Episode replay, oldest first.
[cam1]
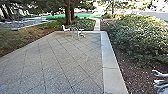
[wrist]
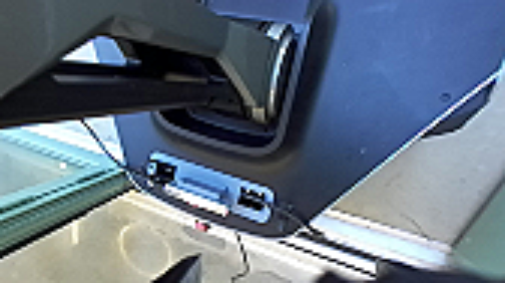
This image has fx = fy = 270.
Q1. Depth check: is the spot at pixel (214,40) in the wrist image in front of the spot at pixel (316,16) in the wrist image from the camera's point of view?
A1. Yes

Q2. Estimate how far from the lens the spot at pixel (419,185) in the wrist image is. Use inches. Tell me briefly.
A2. 22.8 inches or so.

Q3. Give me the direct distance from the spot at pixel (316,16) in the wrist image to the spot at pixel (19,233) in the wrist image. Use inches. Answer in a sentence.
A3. I'd say 28.0 inches.

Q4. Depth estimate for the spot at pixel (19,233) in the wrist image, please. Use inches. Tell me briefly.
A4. 22.5 inches.

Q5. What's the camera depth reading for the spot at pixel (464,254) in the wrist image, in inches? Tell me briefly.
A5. Around 22.1 inches.

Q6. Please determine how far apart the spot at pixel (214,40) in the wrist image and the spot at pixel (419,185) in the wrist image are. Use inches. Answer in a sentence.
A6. They're about 22.2 inches apart.

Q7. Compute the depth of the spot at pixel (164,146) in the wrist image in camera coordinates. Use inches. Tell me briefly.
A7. 17.6 inches, roughly.

